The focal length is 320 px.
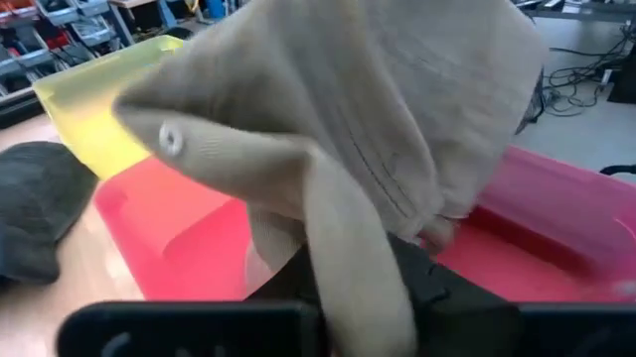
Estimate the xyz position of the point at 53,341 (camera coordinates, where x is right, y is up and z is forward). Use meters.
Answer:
(-0.174, -0.105, 0.208)

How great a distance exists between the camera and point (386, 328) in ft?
0.202

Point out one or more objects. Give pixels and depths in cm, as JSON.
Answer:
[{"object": "hat", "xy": [378, 129], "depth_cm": 12.4}, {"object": "bunched cloth", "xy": [347, 247], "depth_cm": 6.7}]

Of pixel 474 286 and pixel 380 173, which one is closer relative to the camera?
pixel 474 286

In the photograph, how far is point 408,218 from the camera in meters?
0.137

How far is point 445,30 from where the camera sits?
134 millimetres

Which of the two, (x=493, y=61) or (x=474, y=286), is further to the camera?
(x=493, y=61)

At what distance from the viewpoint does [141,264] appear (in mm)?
205

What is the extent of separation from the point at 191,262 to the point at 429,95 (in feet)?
0.654

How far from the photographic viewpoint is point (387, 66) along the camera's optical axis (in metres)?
0.125

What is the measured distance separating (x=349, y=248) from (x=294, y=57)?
0.232 ft

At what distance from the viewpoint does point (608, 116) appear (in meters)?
1.598

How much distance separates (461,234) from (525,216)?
1.55 inches

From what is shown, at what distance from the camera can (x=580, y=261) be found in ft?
0.597

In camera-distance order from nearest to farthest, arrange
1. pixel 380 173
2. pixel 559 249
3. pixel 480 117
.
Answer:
pixel 380 173
pixel 480 117
pixel 559 249

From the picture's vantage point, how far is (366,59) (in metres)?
0.116

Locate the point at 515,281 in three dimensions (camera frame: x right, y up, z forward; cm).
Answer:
(11.5, -6.0, 18.9)

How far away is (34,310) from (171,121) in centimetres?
23.9
